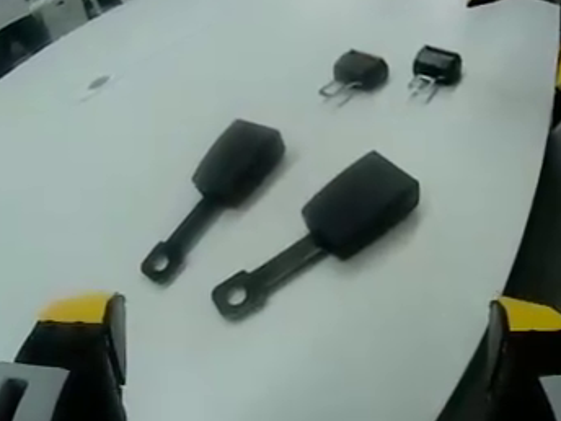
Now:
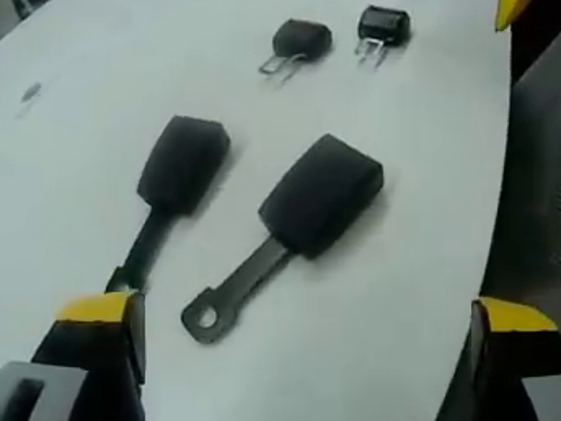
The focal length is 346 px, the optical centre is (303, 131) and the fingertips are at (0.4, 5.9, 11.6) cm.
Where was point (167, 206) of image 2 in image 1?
[217, 196]
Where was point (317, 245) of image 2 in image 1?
[350, 247]
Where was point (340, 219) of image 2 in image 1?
[374, 227]
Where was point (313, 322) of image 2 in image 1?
[336, 314]
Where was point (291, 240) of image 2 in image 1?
[327, 240]
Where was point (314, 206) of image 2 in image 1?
[352, 212]
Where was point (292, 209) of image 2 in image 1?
[332, 212]
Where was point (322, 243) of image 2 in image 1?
[355, 246]
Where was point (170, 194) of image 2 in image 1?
[222, 186]
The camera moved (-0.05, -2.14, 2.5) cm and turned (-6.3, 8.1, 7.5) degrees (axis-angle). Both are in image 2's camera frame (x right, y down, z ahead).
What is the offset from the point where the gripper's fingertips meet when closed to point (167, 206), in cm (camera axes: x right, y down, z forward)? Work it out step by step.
Match in image 1: (217, 196)
Lens distortion: too large to triangulate
Depth: about 22.7 cm
Right of the camera: about -9.6 cm
Down from the camera: about 5.3 cm
Offset = (right, down, depth) - fingertips = (-9.6, 5.3, 22.7) - (0.4, 5.9, 11.6) = (-10.0, -0.6, 11.1) cm
Between the fingers? no
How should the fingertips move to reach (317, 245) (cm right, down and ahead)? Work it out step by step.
Match in image 1: (350, 247)
Lens distortion: small
Corrected for the turn = (350, 247) rotated by (6.3, -8.1, -7.5) degrees = (312, 201)
Shift in y = 201 - 245 = -44 px
Pixels from centre = 201 - 131 = 70 px
Depth = (focal length * move down - pixels from centre * move ahead) / shift = (346 * (-2.14) - 70 * 2.5) / (-44) = (-740.44 - 175) / (-44) = -915.44 / (-44) = 20.8 cm
Right of the camera: about 0.9 cm
Down from the camera: about 7.1 cm
Offset = (right, down, depth) - fingertips = (0.9, 7.1, 20.8) - (0.4, 5.9, 11.6) = (0.5, 1.2, 9.2) cm
Between the fingers? no
